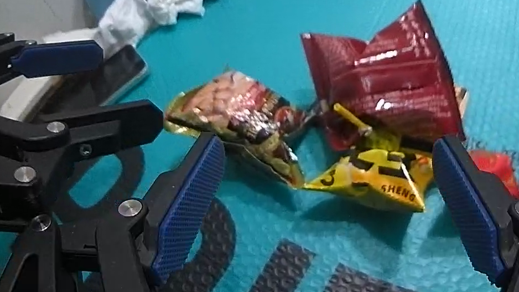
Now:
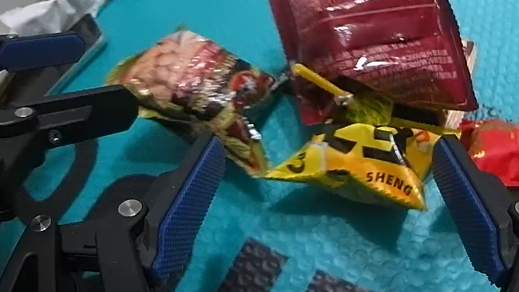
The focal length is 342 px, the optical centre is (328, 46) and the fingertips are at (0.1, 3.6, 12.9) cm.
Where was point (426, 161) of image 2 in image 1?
[426, 179]
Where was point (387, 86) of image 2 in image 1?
[398, 122]
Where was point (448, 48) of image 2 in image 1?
[445, 94]
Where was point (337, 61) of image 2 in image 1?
[362, 102]
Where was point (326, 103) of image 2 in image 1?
[350, 134]
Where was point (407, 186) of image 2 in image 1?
[411, 194]
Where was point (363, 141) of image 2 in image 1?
[379, 161]
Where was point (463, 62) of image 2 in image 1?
[456, 105]
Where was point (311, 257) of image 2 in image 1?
[334, 254]
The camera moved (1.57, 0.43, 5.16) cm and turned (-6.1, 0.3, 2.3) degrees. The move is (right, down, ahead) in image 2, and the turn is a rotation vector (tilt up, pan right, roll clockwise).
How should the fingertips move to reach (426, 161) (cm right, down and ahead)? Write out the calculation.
Match in image 1: (426, 179)
Lens distortion: too large to triangulate
Depth by eye ≈ 15.3 cm
Right of the camera ≈ 4.7 cm
Down from the camera ≈ 5.5 cm
From the fingertips = (right, down, depth) − fingertips = (4.7, 5.5, 15.3) − (0.1, 3.6, 12.9) = (4.6, 1.9, 2.4) cm
Between the fingers? no
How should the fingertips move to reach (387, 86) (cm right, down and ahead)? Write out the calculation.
Match in image 1: (398, 122)
Lens distortion: too large to triangulate
Depth by eye ≈ 15.3 cm
Right of the camera = (x − centre x) × depth ÷ focal length = (387 − 328) × 15.3 ÷ 342 = 2.6 cm
Down from the camera = (y − centre y) × depth ÷ focal length = (86 − 46) × 15.3 ÷ 342 = 1.8 cm
From the fingertips = (right, down, depth) − fingertips = (2.6, 1.8, 15.3) − (0.1, 3.6, 12.9) = (2.5, -1.8, 2.4) cm
Between the fingers? no
